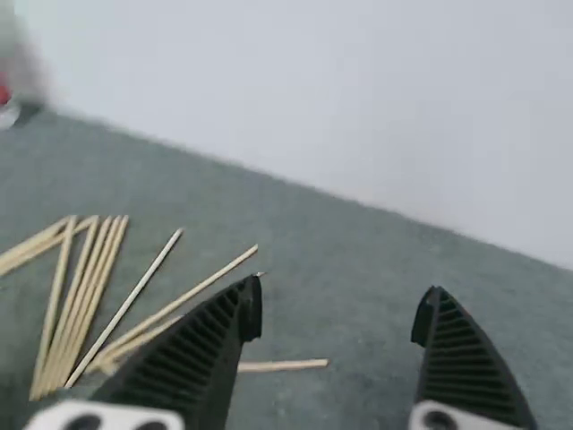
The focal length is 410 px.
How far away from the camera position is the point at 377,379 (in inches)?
15.27

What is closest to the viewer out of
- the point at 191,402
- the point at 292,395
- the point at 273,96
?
the point at 191,402

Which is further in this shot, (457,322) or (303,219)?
(303,219)

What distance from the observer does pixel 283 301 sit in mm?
430

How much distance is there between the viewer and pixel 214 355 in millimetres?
96

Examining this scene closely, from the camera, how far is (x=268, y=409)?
0.36 m

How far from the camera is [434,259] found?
1.616 ft

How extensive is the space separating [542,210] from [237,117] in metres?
0.39

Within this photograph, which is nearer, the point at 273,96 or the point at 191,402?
the point at 191,402

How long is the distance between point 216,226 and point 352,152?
0.19 m

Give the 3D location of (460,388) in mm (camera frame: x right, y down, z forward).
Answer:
(36, 36, 83)

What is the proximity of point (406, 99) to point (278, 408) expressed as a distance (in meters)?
0.34

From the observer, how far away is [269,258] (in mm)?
463

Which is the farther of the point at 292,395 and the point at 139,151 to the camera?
the point at 139,151

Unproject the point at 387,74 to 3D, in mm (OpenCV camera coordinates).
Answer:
(110, -145, 432)

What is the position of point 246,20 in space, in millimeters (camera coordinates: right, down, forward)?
(-38, -202, 431)

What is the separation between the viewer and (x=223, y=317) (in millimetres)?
109

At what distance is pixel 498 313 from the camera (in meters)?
0.46

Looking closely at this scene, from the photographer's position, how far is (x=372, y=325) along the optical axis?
42.4 centimetres

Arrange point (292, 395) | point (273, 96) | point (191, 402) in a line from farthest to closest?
point (273, 96)
point (292, 395)
point (191, 402)

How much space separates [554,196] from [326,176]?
270 millimetres

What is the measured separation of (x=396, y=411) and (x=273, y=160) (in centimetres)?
33.2

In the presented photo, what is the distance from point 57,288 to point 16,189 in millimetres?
153
